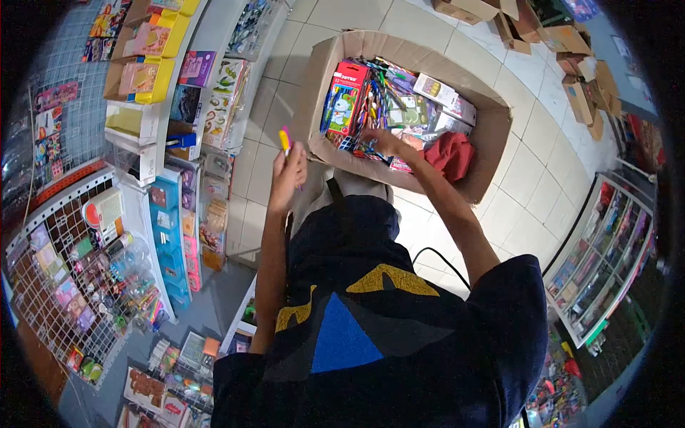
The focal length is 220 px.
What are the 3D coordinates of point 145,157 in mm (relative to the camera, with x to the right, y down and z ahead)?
(-652, -206, 522)

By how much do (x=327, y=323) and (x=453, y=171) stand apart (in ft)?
1.875

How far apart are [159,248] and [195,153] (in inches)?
20.90

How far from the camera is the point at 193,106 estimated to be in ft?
2.240

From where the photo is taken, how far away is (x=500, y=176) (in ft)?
4.024

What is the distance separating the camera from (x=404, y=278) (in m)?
0.264

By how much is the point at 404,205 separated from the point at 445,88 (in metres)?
1.322

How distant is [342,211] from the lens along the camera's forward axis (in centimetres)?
44.7

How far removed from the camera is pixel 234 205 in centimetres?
140.1

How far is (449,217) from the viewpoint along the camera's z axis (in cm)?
37.3

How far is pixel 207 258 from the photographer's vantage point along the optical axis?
1.432 m

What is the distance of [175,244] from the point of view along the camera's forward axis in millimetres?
846

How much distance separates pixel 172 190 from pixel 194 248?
465 mm

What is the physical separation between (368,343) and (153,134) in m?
0.842

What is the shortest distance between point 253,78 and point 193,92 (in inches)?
14.32

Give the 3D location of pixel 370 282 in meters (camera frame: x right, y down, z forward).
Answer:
(0.047, 0.088, 0.288)

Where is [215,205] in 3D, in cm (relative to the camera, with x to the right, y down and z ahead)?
(-76.3, -8.0, 125.4)

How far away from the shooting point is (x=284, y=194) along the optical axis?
1.263 ft
